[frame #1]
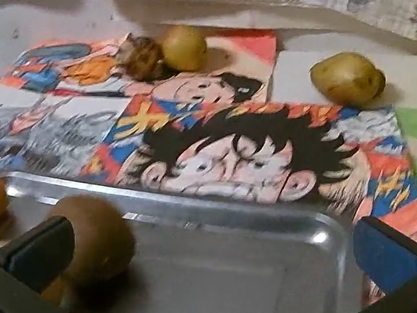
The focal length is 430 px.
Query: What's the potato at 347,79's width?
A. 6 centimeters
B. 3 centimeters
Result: A
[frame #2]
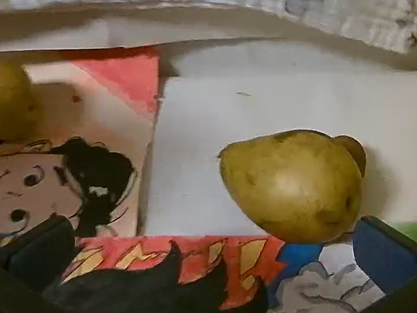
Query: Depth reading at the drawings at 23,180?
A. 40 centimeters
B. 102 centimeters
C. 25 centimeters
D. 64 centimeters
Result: C
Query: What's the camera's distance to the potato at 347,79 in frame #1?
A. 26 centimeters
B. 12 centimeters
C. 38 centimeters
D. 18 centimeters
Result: C
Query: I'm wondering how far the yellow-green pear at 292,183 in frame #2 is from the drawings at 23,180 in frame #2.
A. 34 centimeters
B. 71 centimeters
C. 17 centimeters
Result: C
